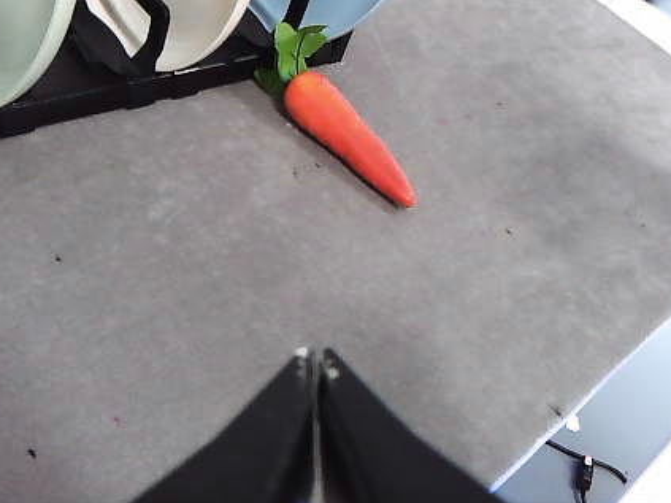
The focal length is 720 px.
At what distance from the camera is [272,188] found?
0.527 meters

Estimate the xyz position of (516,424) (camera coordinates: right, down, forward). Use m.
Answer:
(0.113, 0.109, 0.461)

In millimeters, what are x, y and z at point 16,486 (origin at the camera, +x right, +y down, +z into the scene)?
(-149, 110, 338)

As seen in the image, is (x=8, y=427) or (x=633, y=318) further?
(x=633, y=318)

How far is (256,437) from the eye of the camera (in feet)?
0.315

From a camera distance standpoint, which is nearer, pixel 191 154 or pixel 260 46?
pixel 191 154

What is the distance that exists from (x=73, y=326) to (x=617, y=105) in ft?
2.079

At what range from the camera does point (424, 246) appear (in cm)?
54.1

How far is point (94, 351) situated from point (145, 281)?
0.182 ft

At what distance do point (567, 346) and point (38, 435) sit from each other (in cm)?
35.4

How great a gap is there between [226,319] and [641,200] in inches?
17.36

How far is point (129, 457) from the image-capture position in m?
0.364

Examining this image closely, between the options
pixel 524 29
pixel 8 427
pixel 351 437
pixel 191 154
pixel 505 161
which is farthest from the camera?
pixel 524 29

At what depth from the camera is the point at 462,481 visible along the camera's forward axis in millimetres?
86

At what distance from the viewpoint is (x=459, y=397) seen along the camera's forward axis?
0.460m

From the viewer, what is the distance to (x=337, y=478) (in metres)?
0.102

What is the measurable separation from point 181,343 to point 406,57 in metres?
0.421

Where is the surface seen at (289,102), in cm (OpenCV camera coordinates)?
(-3.7, -11.9, 57.0)

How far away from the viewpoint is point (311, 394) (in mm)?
113

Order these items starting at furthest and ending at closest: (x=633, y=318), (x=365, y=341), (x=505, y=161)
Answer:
(x=505, y=161), (x=633, y=318), (x=365, y=341)

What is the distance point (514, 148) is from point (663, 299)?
18.4 centimetres

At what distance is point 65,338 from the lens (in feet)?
1.292
